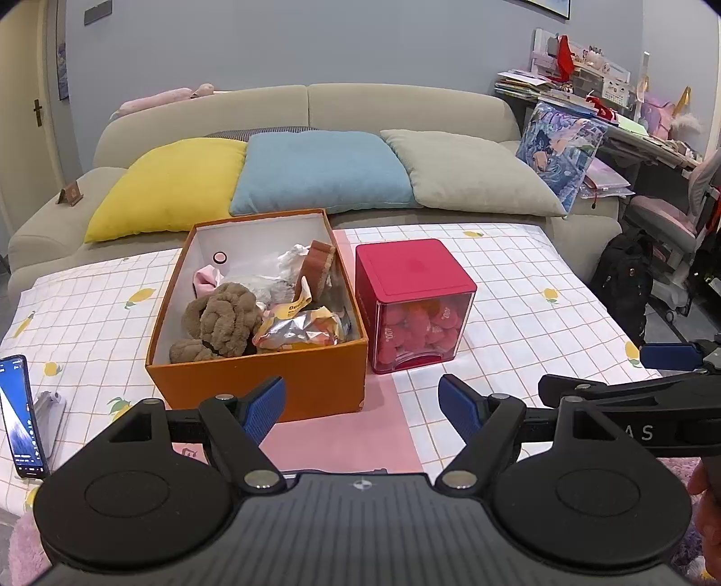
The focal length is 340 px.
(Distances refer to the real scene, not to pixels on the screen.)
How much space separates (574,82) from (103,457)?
200.2 cm

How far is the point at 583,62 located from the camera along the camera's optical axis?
1124 millimetres

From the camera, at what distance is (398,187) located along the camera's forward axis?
73.7 cm

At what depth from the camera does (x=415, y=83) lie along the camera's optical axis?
1.328 m

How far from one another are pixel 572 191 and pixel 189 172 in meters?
1.077

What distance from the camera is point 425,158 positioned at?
0.787 meters

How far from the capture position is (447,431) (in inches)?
13.83

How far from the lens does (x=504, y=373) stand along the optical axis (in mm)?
414

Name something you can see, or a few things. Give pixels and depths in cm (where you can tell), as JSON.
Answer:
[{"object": "phone", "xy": [20, 414]}, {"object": "red-lidded clear box", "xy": [415, 305]}, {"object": "brown plush toy", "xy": [219, 322], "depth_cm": 33.5}, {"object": "orange box", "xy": [324, 383], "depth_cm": 32.2}]

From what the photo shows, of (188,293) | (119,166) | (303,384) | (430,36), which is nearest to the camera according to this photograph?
(303,384)

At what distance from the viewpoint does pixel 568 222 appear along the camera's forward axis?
34.63 inches

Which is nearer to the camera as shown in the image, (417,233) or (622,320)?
(417,233)

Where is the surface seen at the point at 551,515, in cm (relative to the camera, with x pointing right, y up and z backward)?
(3.4, -3.8, -4.4)

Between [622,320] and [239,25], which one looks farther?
[239,25]

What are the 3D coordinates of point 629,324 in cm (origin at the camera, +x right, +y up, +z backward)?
(88.4, -7.4, -85.6)

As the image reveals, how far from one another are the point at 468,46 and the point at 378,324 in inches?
63.24

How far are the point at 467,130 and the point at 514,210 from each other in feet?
2.511

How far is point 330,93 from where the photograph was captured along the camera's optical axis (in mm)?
1177
